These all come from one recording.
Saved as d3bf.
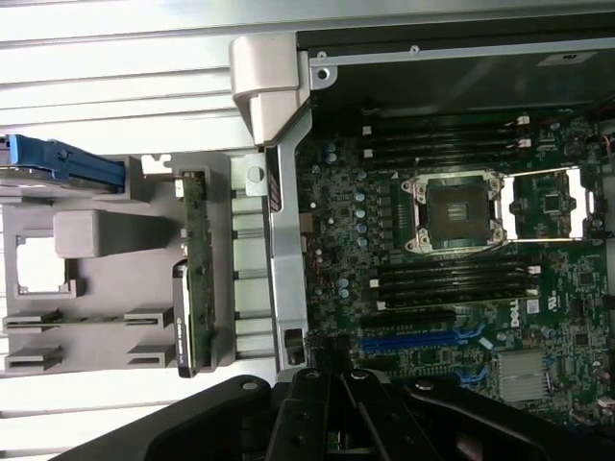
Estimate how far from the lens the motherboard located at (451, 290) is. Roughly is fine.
About 0.35 m
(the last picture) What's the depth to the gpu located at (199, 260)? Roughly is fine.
About 0.31 m
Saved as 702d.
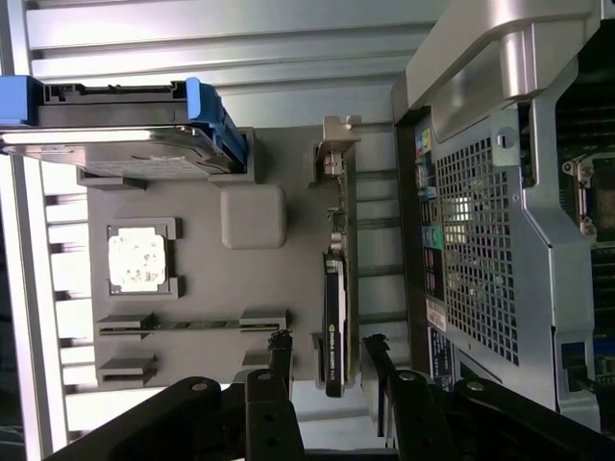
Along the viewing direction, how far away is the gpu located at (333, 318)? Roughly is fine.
About 0.24 m
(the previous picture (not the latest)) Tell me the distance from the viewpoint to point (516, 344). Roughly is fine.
About 0.36 m
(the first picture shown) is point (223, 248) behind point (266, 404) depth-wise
Yes
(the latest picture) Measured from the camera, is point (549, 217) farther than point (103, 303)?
No
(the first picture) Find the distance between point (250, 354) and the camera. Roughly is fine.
About 0.37 m
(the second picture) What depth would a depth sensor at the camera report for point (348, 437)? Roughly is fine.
About 0.32 m
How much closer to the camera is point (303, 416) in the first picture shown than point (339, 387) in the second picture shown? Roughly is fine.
0.16 m
